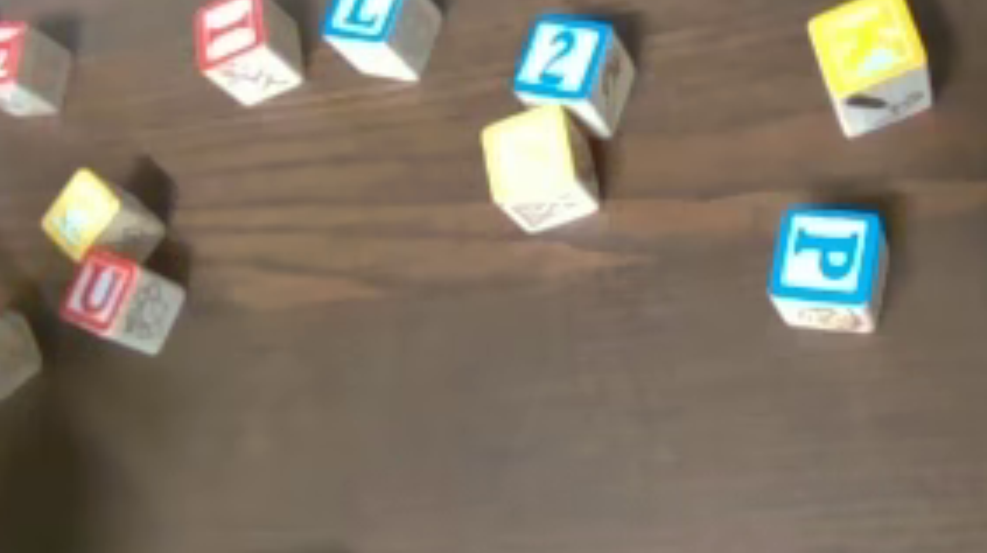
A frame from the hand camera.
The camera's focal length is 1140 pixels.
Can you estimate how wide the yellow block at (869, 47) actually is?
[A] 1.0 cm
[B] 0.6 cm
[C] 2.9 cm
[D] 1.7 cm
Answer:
C
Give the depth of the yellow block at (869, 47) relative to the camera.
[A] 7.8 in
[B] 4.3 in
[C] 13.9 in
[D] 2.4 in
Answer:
C
